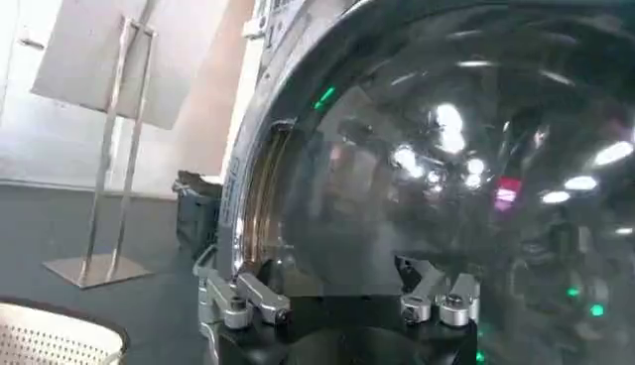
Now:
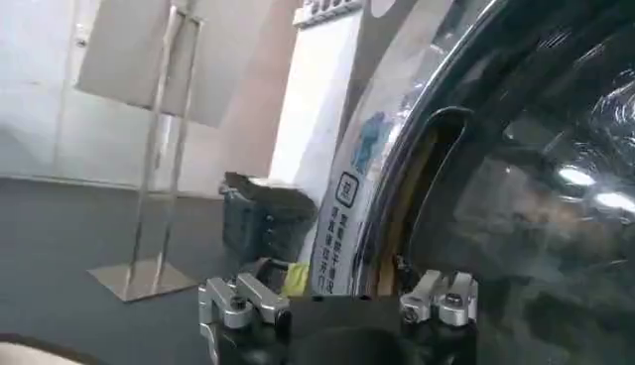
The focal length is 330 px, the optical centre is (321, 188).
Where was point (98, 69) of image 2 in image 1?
[54, 75]
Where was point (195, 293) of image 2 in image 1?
[150, 280]
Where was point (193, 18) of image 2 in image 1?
[147, 30]
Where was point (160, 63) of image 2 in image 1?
[114, 70]
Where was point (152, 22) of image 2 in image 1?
[106, 32]
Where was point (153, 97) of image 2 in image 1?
[108, 101]
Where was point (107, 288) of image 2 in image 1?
[64, 277]
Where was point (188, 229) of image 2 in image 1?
[142, 227]
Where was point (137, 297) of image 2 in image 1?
[93, 284]
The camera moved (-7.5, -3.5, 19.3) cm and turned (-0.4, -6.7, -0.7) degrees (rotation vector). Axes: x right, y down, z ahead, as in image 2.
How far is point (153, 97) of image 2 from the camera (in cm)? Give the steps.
In image 1: (108, 101)
Lens distortion: small
With the camera's turn undone = (108, 101) rotated by (0.4, 6.7, 0.7) degrees = (160, 102)
Parallax in x = 160 − 153 = 7 px, too small to triangulate
Depth by eye ≈ 119.7 cm
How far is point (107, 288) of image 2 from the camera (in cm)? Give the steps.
In image 1: (64, 277)
Lens distortion: small
With the camera's turn undone = (64, 277) rotated by (0.4, 6.7, 0.7) degrees = (120, 265)
Parallax in y = 265 − 288 = -23 px
Pixels from centre = 265 − 188 = 77 px
Depth = (focal length × move down − pixels from centre × move ahead) ÷ parallax = (330 × (-3.5) − 77 × 19.3) ÷ (-23) = (-1155 − 1486.1) ÷ (-23) = -2641.1 ÷ (-23) = 114.8 cm
